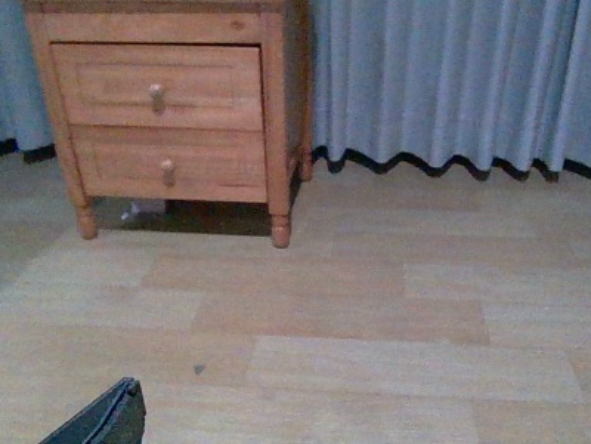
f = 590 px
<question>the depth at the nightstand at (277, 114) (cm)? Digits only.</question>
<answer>102.1</answer>
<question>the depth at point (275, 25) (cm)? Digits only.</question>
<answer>96.3</answer>
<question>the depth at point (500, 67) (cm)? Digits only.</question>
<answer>129.6</answer>
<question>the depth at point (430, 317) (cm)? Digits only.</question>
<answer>101.0</answer>
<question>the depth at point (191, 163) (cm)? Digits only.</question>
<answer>108.9</answer>
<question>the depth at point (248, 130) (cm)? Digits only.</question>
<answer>104.1</answer>
